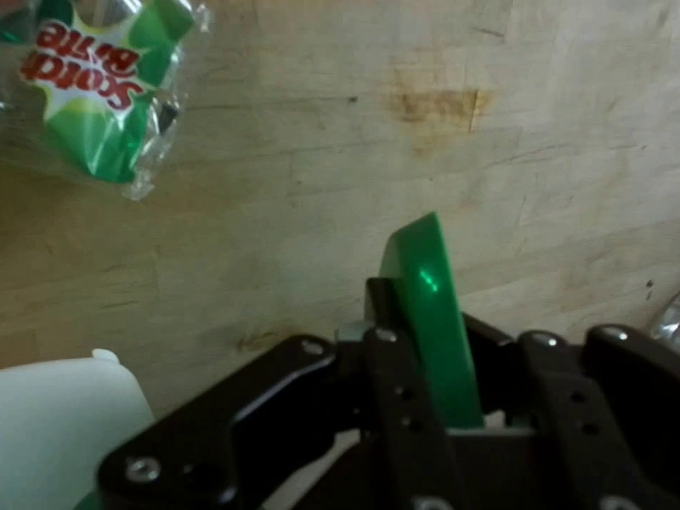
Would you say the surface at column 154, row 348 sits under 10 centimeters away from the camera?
Nope.

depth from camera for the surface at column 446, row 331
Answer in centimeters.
12.8 centimeters or so.

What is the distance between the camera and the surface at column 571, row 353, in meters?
About 0.123 meters from the camera.

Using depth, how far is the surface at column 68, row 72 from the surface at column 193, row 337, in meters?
I'd say 0.146 meters.

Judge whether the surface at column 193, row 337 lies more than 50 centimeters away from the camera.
Nope.

